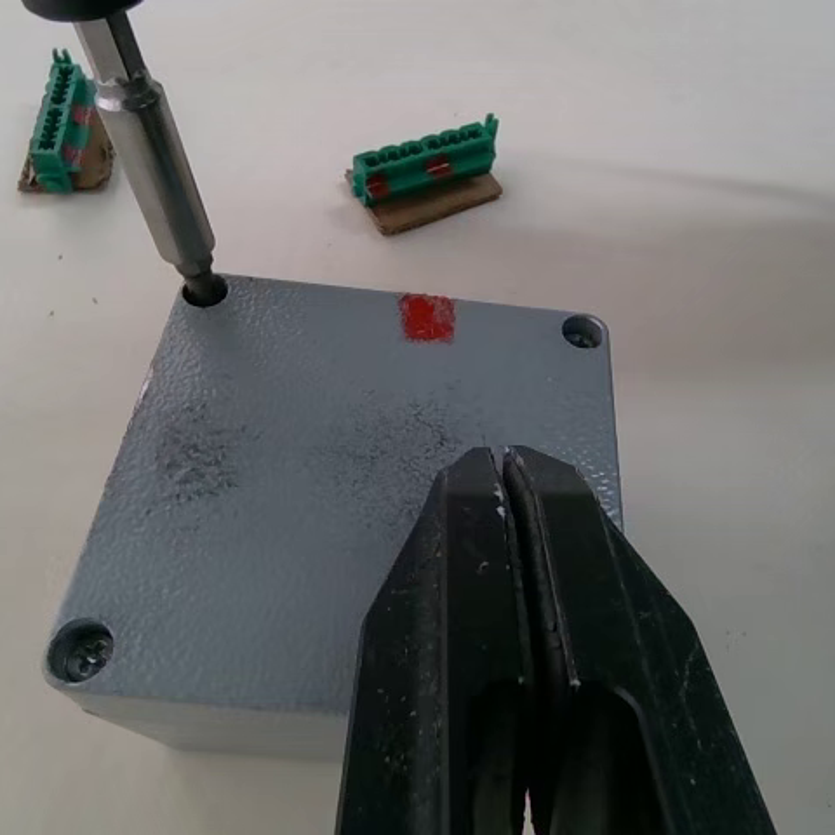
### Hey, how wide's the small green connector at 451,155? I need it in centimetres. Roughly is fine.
1cm.

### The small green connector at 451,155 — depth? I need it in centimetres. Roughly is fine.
18cm.

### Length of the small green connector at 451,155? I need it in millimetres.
42mm.

